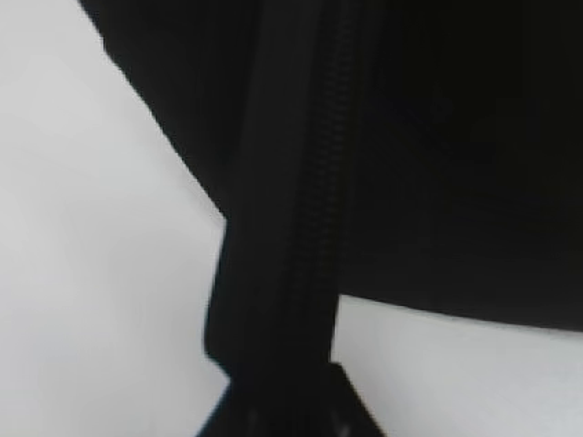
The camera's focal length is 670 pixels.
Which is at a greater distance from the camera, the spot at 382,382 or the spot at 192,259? Of the spot at 382,382 and the spot at 192,259, the one sitting further away is the spot at 192,259.
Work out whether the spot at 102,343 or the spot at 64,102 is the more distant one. Out of the spot at 102,343 and the spot at 64,102, the one further from the camera is the spot at 64,102.
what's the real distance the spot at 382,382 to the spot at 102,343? The spot at 382,382 and the spot at 102,343 are 122mm apart.
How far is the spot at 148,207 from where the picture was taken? The distance between the lens and the spot at 148,207 is 299mm.
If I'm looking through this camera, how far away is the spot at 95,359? As far as I can tell, the spot at 95,359 is 286mm from the camera.
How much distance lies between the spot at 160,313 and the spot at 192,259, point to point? The direct distance between the spot at 160,313 and the spot at 192,259 works out to 26mm.
